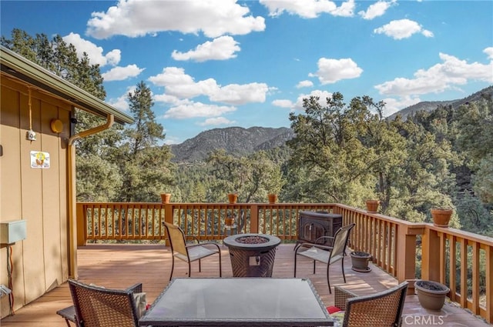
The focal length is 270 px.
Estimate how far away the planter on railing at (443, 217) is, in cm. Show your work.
Edge pixels: (430, 211), (453, 211)
Real span ≈ 23.7 cm
Apparent span = 453 − 430 = 23 px
Depth = focal length × real span / apparent span = 270 × 23.7 / 23 = 278.2 cm
